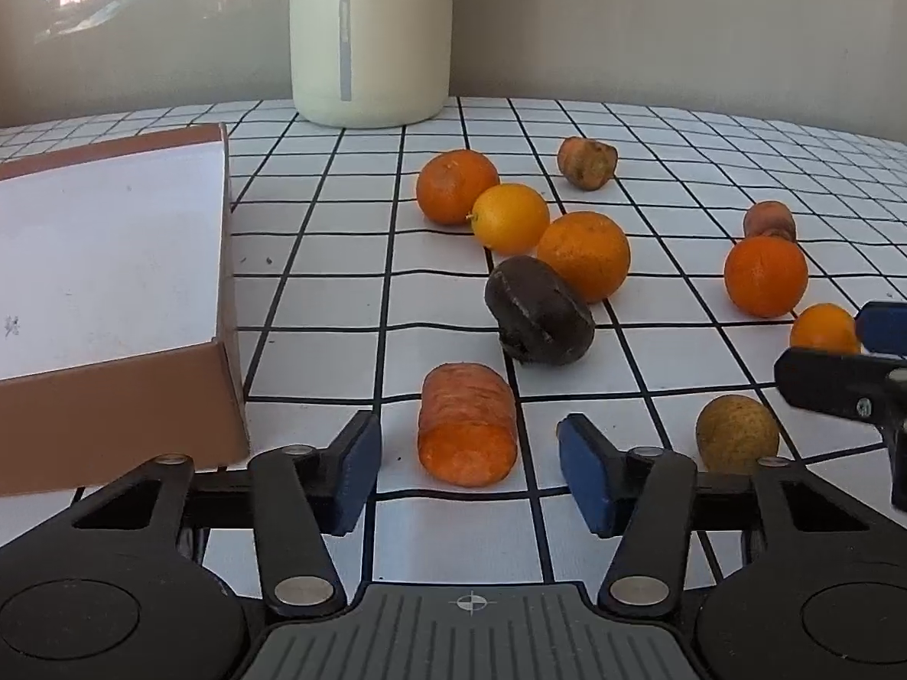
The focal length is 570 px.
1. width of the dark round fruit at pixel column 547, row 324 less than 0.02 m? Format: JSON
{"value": false}
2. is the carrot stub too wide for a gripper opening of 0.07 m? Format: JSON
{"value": false}
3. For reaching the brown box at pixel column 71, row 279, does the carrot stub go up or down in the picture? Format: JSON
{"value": "up"}
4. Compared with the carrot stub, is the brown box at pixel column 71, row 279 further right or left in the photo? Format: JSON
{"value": "left"}
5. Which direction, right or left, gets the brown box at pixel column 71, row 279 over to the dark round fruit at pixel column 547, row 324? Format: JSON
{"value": "right"}
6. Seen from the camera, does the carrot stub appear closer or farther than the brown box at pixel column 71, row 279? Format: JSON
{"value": "closer"}
